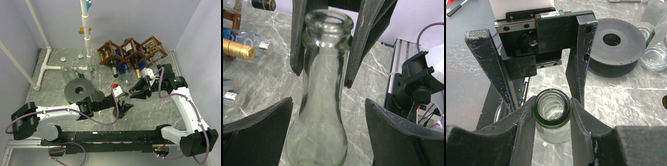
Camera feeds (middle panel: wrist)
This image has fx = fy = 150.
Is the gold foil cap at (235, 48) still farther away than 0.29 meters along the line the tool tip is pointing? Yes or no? No
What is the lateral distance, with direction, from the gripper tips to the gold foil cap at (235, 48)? 18.6 centimeters to the left
